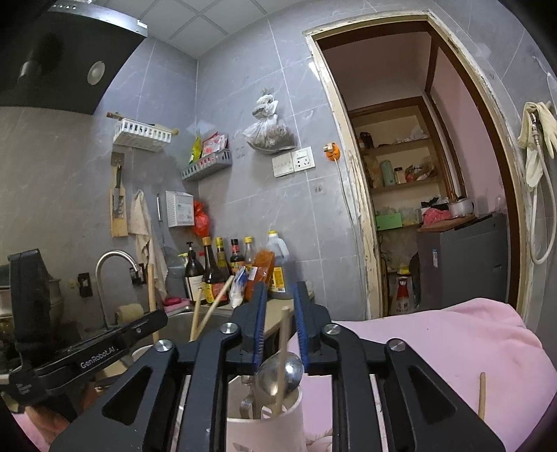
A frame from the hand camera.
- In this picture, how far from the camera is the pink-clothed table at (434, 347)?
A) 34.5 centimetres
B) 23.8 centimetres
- B) 23.8 centimetres
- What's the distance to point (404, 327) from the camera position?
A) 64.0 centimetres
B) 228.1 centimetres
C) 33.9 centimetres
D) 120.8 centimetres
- C) 33.9 centimetres
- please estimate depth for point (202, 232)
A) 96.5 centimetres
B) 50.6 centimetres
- A) 96.5 centimetres
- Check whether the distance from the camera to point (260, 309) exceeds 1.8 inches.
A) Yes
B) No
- A) Yes
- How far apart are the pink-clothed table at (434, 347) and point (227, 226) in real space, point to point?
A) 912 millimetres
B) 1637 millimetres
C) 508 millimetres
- A) 912 millimetres
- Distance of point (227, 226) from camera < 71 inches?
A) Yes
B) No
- A) Yes
